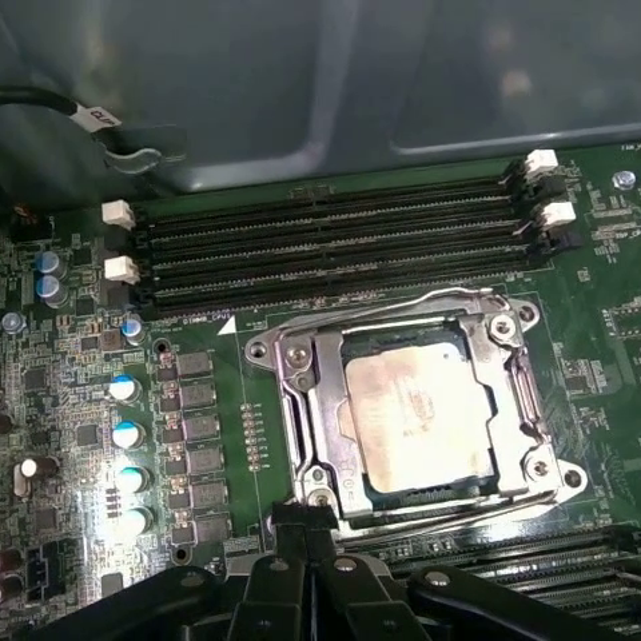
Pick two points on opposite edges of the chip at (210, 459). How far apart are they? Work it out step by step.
Real size ≈ 1.0 cm
Edges: (189, 463), (222, 458)
Size in pixels = √((222 - 189)² + (463 - 458)²) = 33 px
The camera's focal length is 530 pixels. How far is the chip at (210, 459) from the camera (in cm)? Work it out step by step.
Depth = focal length · real size / size in pixels = 530 · 1.0 / 33 = 16.1 cm
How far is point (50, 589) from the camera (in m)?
0.154
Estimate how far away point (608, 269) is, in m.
0.191
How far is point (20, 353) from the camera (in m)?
0.180
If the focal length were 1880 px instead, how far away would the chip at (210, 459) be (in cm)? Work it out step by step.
Depth = focal length · real size / size in pixels = 1880 · 1.0 / 33 = 57.0 cm
